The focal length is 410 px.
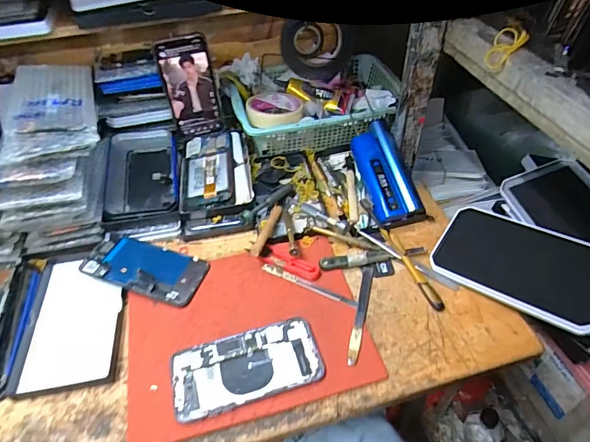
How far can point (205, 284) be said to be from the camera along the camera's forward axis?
49.2 cm

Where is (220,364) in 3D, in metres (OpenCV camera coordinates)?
(-0.077, 0.147, 0.422)

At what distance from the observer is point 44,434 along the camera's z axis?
0.390m

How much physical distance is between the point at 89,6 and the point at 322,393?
53.2 cm

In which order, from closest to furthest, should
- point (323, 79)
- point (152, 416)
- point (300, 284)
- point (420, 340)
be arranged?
point (152, 416) < point (420, 340) < point (300, 284) < point (323, 79)

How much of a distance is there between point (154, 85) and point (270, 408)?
45.5 centimetres

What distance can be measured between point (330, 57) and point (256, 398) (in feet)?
1.809

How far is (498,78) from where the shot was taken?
404 millimetres

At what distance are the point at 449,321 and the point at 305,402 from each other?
181 millimetres

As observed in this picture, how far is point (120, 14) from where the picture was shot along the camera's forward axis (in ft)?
1.746

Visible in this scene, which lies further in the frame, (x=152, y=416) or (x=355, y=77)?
(x=355, y=77)

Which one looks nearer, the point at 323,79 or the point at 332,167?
the point at 332,167

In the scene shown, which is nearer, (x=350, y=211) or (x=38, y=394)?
(x=38, y=394)

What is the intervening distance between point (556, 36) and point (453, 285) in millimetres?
276

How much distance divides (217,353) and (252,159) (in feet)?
1.029

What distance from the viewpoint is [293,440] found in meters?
0.474

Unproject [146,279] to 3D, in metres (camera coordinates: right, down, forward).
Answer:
(-0.175, 0.069, 0.485)

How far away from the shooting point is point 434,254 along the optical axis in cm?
49.8

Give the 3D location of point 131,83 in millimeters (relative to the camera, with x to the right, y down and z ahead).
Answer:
(-230, -193, 576)

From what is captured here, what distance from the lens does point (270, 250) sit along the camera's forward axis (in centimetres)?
52.6

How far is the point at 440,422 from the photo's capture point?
892 mm

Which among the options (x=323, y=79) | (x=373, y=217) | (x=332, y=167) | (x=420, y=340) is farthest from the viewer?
(x=323, y=79)

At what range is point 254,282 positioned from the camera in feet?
1.620
